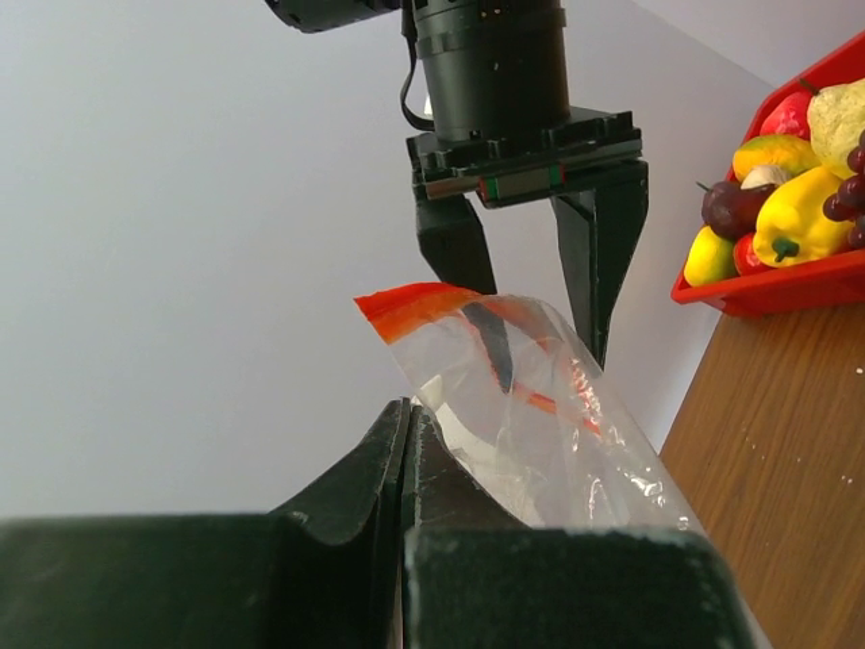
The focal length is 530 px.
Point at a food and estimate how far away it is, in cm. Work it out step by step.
Pixel: (791, 217)
Endpoints: (788, 180), (808, 261)
Apparent span = sqrt((808 - 788)^2 + (261 - 180)^2) = 83 px
True span: about 6.9 cm
Distance = focal length * true span / apparent span = 530 * 6.9 / 83 = 44.1 cm
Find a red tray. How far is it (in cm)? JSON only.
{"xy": [771, 287], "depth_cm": 46.4}
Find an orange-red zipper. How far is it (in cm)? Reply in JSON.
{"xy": [406, 308], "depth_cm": 19.1}
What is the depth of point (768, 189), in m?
0.509
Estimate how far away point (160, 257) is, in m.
0.592
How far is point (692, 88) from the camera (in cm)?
70.5
